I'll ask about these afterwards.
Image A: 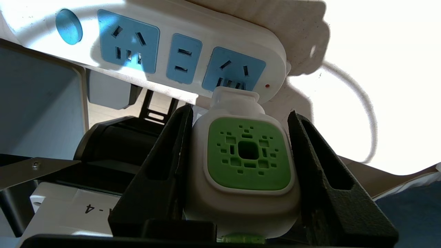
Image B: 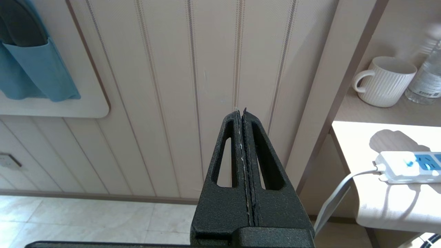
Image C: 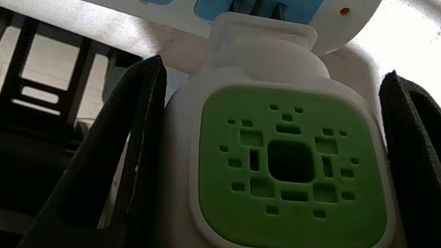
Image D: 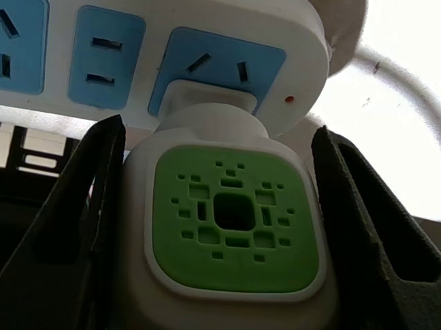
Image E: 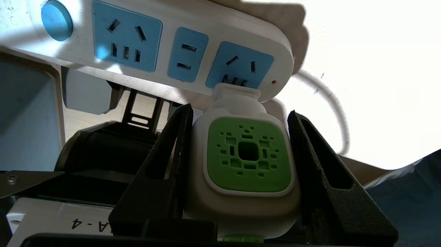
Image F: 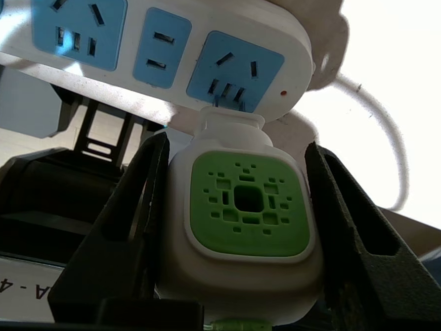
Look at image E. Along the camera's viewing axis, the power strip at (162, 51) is 0.139 m out.
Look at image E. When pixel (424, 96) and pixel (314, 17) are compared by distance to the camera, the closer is pixel (314, 17).
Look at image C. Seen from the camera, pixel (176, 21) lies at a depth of 0.163 m.
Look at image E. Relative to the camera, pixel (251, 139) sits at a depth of 0.090 m.
